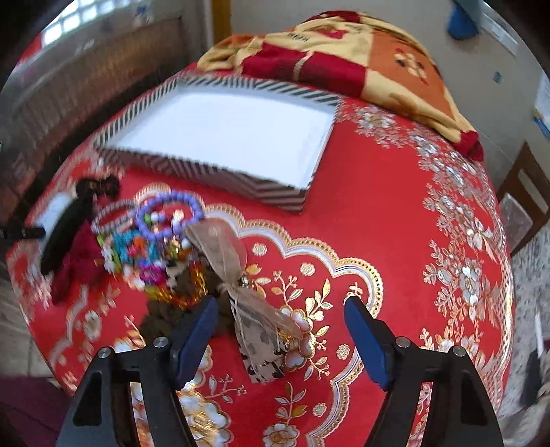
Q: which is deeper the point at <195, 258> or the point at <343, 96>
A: Between the point at <195, 258> and the point at <343, 96>, the one lying at greater depth is the point at <343, 96>.
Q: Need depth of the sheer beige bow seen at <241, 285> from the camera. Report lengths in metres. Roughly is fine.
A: Measured from the camera, the sheer beige bow seen at <241, 285> is 0.15 meters away.
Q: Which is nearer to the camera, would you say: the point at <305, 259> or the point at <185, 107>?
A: From the camera's viewpoint, the closer of the point at <305, 259> and the point at <185, 107> is the point at <305, 259>.
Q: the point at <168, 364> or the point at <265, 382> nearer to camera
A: Comparing how far the point at <168, 364> and the point at <265, 382> are from the camera, the nearer is the point at <168, 364>.
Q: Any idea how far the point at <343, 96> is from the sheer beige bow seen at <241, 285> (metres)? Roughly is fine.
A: The actual distance between the point at <343, 96> and the sheer beige bow seen at <241, 285> is close to 0.42 meters.
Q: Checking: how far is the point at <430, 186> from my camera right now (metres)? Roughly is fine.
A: From where the picture was taken, the point at <430, 186> is about 0.24 meters away.
